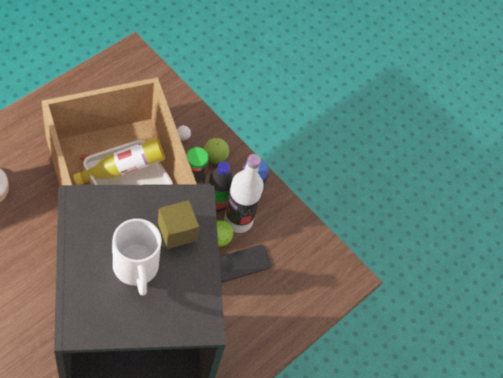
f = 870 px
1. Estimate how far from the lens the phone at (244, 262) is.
roughly 221 cm
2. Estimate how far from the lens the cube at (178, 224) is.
roughly 147 cm
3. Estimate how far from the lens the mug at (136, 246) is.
roughly 149 cm
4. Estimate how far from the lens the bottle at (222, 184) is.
roughly 217 cm
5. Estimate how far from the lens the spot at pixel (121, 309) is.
roughly 144 cm
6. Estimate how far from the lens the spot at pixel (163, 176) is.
roughly 228 cm
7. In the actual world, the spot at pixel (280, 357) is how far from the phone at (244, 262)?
roughly 26 cm
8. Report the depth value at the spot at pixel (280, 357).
roughly 211 cm
